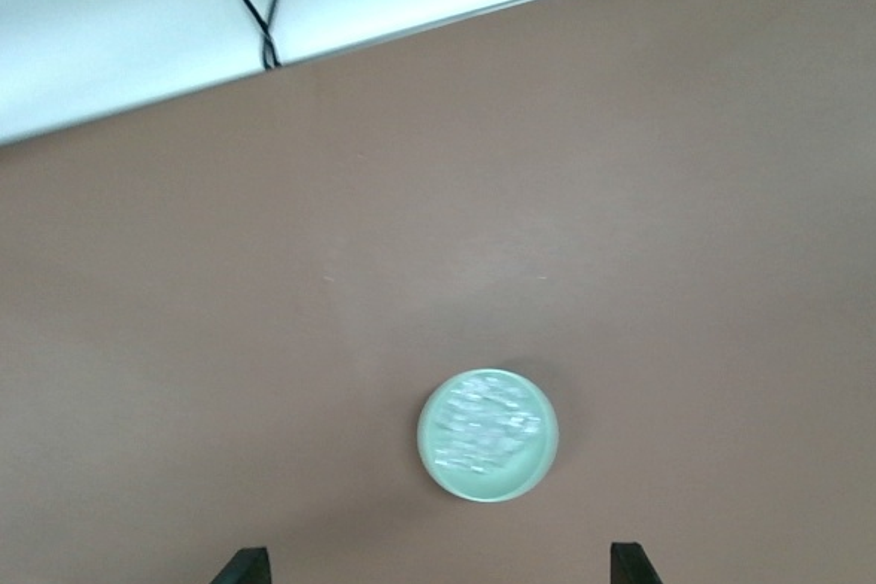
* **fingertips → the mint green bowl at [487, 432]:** 438 mm
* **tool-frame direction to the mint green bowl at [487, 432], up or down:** down
